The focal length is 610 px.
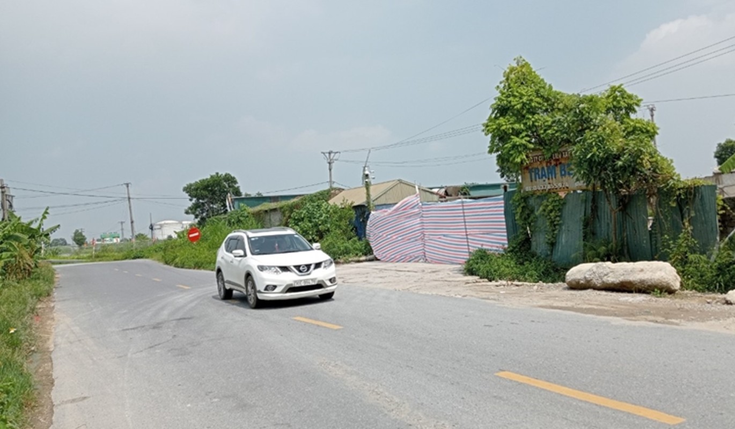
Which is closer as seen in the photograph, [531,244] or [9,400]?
[9,400]

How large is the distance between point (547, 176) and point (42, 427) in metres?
12.6

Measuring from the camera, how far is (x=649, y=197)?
41.6 feet

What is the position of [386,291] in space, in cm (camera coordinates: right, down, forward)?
(46, 187, 1473)

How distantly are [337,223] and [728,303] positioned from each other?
20.3 meters

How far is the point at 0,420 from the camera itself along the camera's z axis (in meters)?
5.40

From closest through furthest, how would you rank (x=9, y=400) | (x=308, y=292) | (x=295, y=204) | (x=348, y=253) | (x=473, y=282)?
(x=9, y=400)
(x=308, y=292)
(x=473, y=282)
(x=348, y=253)
(x=295, y=204)

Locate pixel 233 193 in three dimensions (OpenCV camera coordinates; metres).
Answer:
(-16.62, -2.62, 75.38)

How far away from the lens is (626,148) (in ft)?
41.0

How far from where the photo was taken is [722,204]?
12.2 m

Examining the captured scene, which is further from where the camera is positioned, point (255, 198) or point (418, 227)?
point (255, 198)

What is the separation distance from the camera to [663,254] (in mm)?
12461

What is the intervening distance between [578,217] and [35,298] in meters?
15.2

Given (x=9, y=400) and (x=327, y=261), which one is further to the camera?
(x=327, y=261)

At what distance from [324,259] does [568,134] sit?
21.2 ft

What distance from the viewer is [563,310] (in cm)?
1017

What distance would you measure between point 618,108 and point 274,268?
29.3ft

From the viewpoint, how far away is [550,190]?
1545cm

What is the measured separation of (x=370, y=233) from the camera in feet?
85.1

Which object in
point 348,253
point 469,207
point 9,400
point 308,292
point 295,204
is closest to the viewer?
point 9,400

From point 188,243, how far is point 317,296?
3092 cm

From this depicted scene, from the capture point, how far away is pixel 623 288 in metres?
11.6

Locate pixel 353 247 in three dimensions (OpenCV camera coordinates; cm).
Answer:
(-61, 142, 2617)
